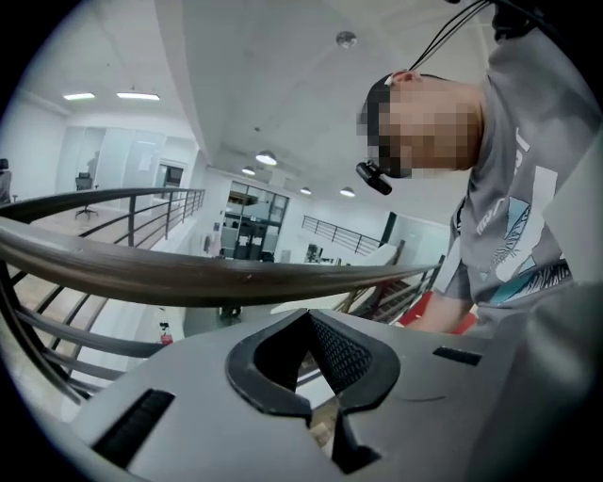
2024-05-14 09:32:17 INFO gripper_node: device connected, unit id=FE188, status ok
1. Tell me whether the spot at pixel (232,220) is closer to the camera than the handrail @ (187,274). Reply YES or NO.
NO.
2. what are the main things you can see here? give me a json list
["person", "gripper jaws", "metal railing", "ceiling lights", "office chair", "glass panels", "white walls"]
3. how far the handrail @ (187,274) from the spot at pixel (232,220)
About 28.5 feet.
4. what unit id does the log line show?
the unit id in the log is FE188.
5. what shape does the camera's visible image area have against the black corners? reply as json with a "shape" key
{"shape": "round"}
6. Can you tell me whether the spot at pixel (361,283) or the spot at pixel (185,228) is closer to the camera?
The spot at pixel (361,283).
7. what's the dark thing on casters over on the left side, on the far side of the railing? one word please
chair
8. What's the distance from my viewpoint to the spot at pixel (199,299)?
About 0.7 feet.
